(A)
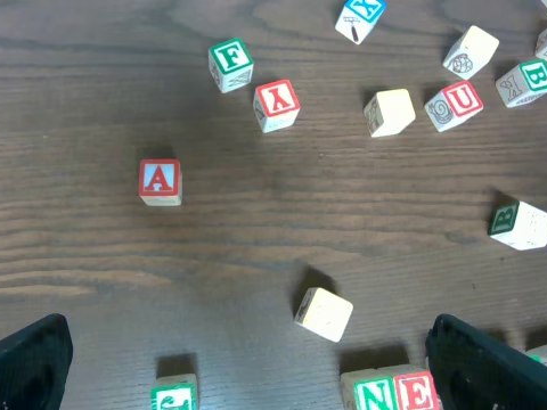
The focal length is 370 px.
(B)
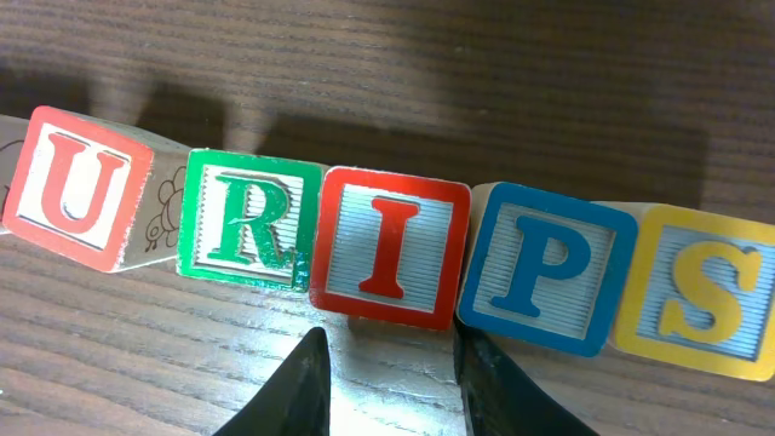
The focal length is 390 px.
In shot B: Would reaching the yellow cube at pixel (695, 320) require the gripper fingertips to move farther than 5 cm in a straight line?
Yes
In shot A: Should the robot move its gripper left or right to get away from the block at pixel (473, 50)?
Left
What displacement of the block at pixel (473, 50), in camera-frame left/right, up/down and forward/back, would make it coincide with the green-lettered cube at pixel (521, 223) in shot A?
1.5 cm to the right, 16.0 cm down and 3.9 cm back
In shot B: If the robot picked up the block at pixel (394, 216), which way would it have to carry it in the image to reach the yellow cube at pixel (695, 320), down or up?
Down
